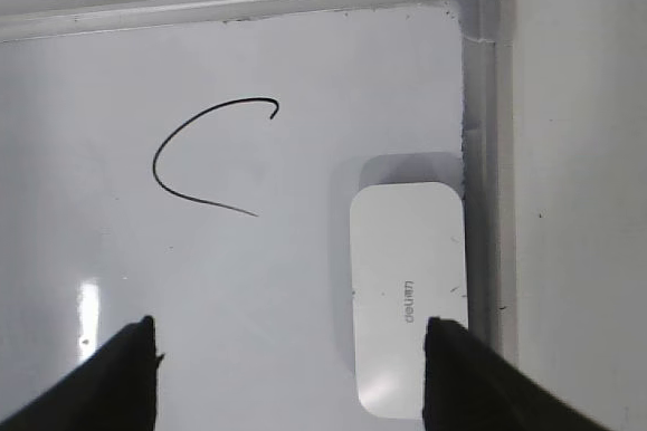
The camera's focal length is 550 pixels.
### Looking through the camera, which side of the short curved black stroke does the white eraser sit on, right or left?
right

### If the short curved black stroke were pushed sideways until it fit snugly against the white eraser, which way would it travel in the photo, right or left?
right

